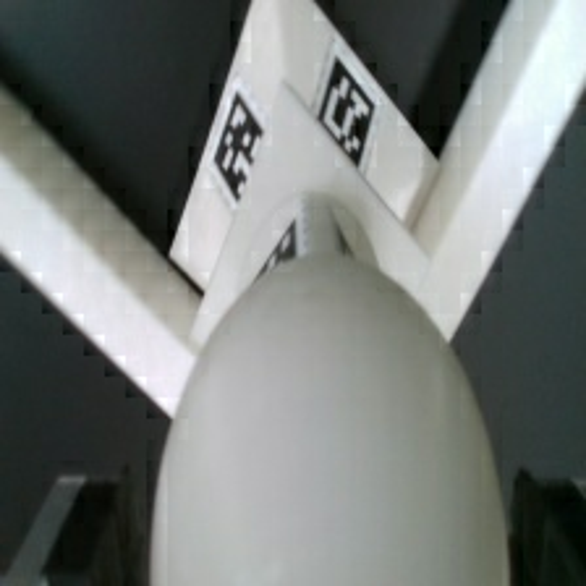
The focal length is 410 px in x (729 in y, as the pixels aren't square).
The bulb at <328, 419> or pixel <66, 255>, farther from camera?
Pixel <66, 255> is further.
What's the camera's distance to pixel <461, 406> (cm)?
Maybe 6.4 centimeters.
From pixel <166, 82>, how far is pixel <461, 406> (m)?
Looks like 0.150 meters.
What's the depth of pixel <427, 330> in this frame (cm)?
Approximately 6.4 centimeters.
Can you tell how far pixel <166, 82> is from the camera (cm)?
Roughly 17.6 centimeters from the viewpoint.
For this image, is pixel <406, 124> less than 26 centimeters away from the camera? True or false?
True
